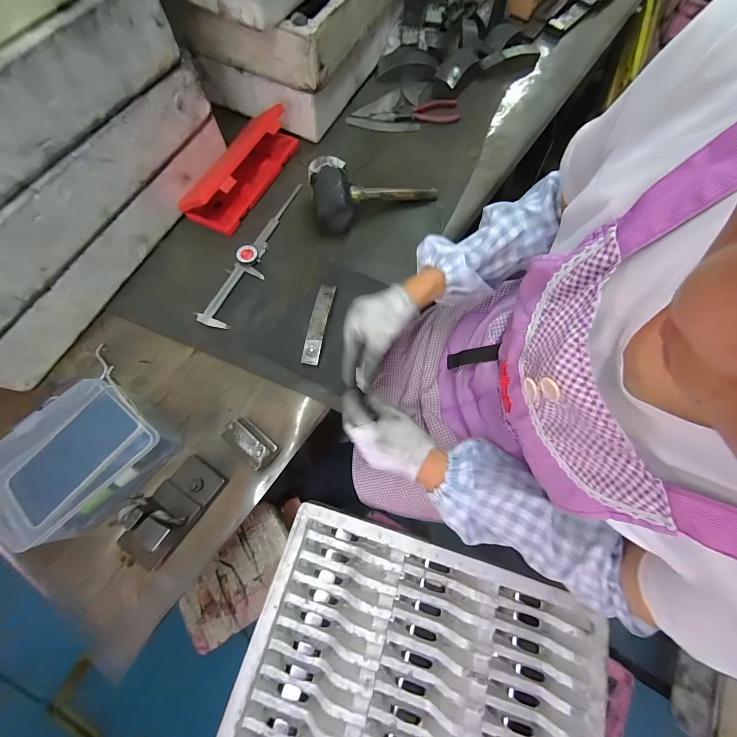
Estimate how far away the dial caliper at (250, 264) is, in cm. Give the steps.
Edges: (301, 184), (209, 327)
Real span ≈ 30.0 cm
Span in the image = √((301 - 209)² + (327 - 184)²) = 170 px
Focal length ≈ 310 px
Depth = focal length · real span / span in the image = 310 · 30.0 / 170 = 54.7 cm
